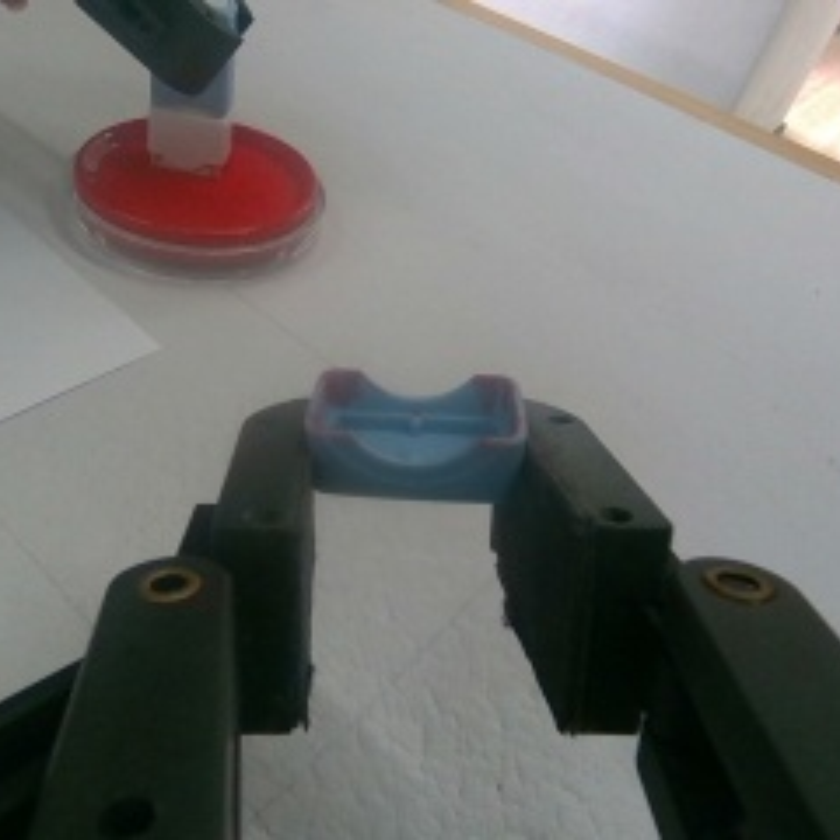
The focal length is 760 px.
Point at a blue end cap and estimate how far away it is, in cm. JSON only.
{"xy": [397, 446], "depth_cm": 8.1}
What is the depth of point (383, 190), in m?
0.279
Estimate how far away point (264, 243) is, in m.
0.222
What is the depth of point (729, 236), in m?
0.299
